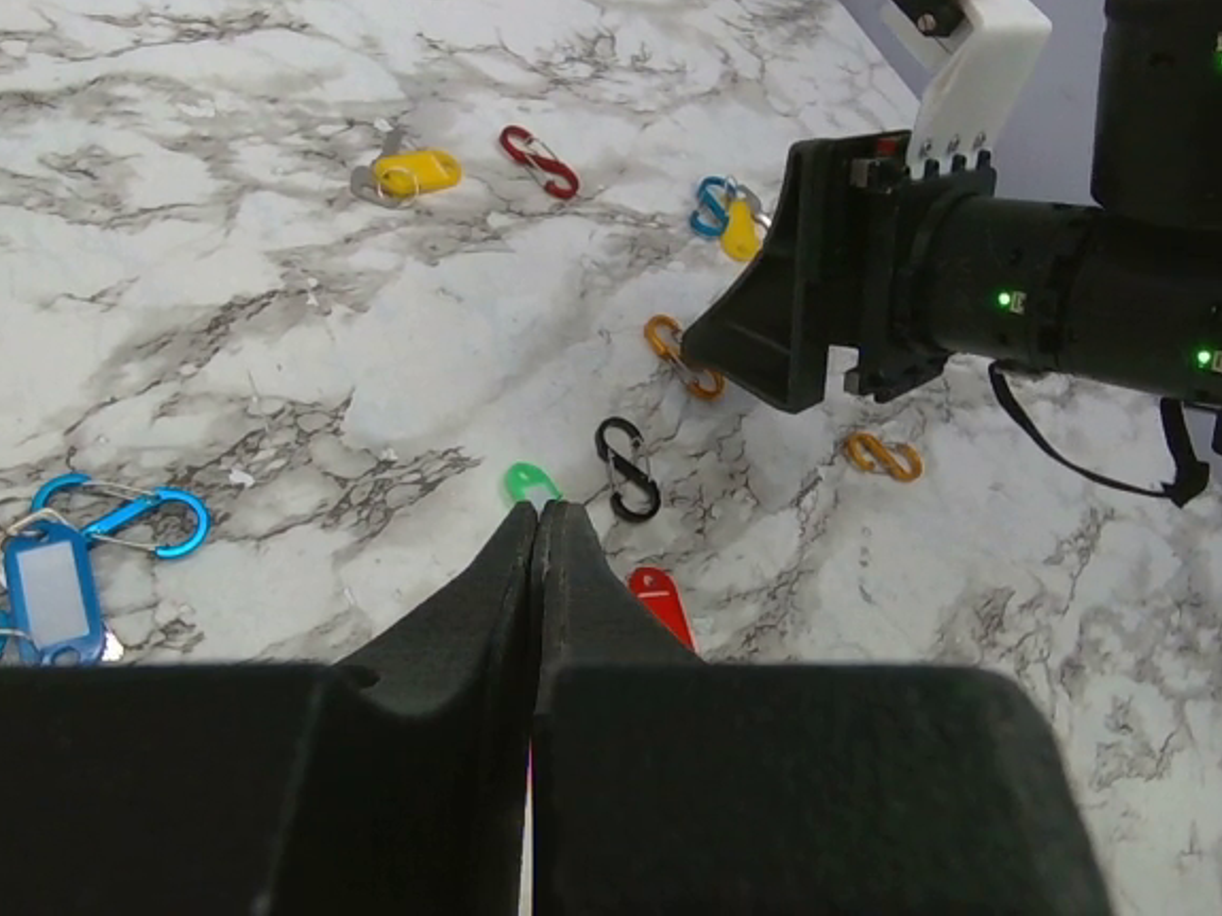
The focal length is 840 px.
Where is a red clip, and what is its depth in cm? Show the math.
Location: (521, 145)
Edges: (505, 127), (573, 195)
Apparent size = √((573 − 505)² + (195 − 127)²) = 96 px
Physical size ≈ 5.2 cm
Distance = focal length × physical size / apparent size = 840 × 5.2 / 96 = 45.5 cm
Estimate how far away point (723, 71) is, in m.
0.591
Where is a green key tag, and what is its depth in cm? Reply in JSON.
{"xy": [521, 481], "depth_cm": 34.2}
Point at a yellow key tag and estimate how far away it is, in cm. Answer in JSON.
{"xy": [738, 241], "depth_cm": 48.8}
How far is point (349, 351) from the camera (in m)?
0.340
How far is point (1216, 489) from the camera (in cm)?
61.2
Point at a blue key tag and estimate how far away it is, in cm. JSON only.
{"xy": [54, 596], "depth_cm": 24.6}
